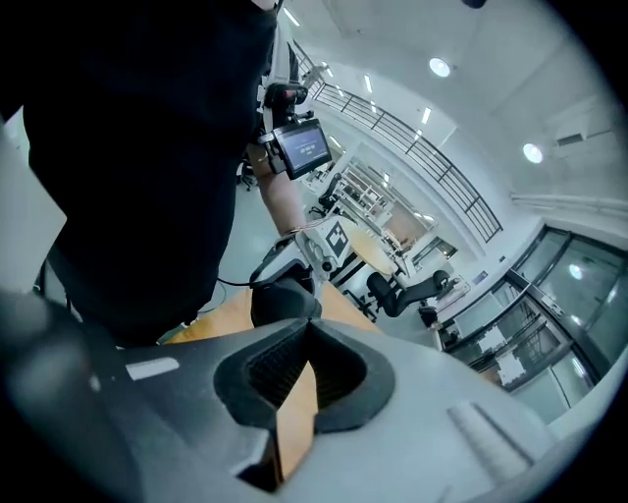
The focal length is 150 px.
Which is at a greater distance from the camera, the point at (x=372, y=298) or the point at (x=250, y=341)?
point at (x=372, y=298)

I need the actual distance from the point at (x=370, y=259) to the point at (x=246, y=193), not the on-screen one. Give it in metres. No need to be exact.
2.4

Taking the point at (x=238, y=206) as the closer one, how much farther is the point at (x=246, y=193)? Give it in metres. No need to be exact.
0.4

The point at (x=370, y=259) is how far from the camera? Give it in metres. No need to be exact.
1.5

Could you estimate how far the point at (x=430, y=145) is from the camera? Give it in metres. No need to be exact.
2.9

